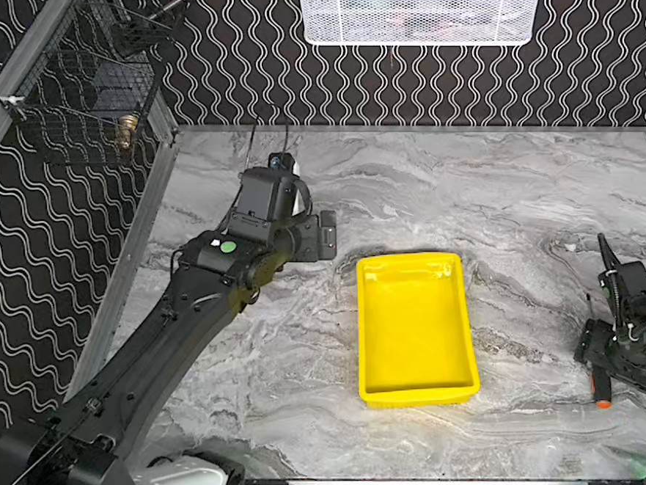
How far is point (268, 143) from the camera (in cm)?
120.5
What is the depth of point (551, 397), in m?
0.866
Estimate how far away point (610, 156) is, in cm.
118.4
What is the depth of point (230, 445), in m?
0.820
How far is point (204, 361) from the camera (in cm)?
90.0
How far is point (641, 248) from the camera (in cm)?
103.8
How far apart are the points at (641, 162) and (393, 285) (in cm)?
60.5
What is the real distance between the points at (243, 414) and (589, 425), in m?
0.531
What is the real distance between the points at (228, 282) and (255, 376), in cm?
41.5
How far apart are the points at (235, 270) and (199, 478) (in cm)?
25.4
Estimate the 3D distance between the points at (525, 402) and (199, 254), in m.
0.570
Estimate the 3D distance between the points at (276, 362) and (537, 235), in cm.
53.3
